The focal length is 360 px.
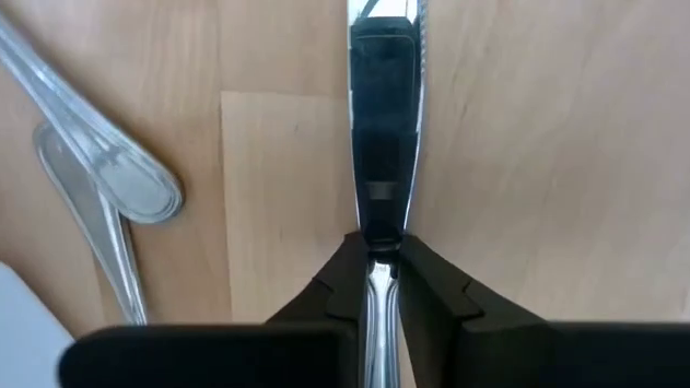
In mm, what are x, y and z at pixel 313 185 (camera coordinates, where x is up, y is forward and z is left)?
(2, 95, 8)

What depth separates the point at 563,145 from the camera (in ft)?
0.278

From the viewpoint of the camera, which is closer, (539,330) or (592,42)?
(539,330)

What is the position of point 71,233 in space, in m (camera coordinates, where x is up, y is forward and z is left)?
(-0.012, 0.108, 0.084)

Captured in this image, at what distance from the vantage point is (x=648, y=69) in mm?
77

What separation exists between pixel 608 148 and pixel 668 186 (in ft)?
0.061

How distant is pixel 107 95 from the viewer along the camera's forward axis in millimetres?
92

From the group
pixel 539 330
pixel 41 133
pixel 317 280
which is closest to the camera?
pixel 539 330

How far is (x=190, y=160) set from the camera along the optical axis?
0.096 meters

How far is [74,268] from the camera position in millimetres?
112

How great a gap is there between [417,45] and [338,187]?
3.9cm

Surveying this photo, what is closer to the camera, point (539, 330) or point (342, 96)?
point (539, 330)

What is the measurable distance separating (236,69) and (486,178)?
67 millimetres

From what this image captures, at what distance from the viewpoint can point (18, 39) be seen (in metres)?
0.088

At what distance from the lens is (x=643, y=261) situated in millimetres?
93

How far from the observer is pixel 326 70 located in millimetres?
84

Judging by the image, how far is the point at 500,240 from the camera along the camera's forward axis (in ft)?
0.312

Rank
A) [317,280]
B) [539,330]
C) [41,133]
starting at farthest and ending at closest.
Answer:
[41,133] → [317,280] → [539,330]

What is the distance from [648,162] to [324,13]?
0.084m

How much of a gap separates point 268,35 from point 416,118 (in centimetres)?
4.0

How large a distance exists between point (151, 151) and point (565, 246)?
11.4cm

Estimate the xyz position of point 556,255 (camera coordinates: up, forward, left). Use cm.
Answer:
(-1.6, 9.5, -5.7)

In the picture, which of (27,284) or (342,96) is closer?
(342,96)
